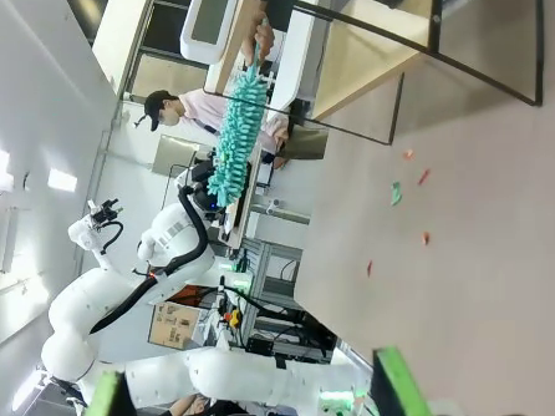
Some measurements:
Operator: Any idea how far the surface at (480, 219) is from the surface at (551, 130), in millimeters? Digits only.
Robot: 185
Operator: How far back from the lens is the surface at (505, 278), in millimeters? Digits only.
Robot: 528
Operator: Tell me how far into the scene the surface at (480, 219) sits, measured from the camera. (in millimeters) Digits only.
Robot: 632
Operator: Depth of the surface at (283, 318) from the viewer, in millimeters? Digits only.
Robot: 2512
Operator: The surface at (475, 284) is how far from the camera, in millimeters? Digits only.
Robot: 599
